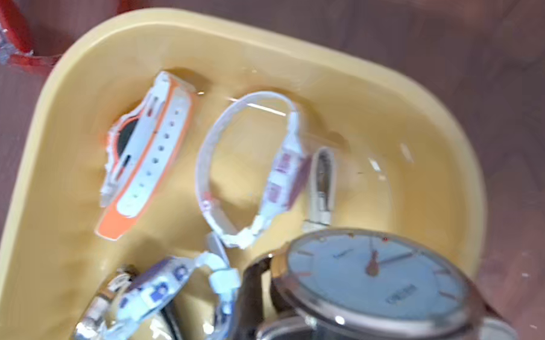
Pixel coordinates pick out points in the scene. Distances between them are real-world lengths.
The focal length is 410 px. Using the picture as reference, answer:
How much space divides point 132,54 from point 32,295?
0.356 ft

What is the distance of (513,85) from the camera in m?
0.202

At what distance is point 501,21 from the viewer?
202mm

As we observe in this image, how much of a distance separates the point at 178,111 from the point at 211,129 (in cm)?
2.0

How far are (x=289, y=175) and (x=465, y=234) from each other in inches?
2.69

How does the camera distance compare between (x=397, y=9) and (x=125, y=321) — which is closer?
(x=125, y=321)

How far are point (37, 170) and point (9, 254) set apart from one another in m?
0.034

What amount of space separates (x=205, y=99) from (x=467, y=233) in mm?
128

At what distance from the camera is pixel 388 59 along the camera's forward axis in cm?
20.4

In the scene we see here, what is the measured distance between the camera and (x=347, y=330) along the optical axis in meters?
0.085

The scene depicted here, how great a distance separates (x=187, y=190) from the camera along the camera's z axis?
204 mm

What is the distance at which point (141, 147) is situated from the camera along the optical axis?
0.177 metres

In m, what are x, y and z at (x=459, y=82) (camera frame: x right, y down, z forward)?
(0.087, -0.039, 0.203)

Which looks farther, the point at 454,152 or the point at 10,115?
the point at 10,115

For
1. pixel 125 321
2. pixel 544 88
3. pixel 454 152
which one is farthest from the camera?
pixel 544 88

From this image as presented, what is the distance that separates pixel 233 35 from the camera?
14.4cm

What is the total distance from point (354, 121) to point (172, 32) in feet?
0.281

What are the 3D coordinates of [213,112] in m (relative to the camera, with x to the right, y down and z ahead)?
(-0.031, -0.027, 0.203)

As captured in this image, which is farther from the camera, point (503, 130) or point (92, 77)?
point (503, 130)

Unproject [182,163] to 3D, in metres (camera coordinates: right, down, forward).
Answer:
(-0.047, -0.003, 0.205)

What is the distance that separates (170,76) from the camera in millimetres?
182

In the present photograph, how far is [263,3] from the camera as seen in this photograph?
20.6 centimetres

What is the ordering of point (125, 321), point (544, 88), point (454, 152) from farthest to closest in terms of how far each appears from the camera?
point (544, 88)
point (125, 321)
point (454, 152)
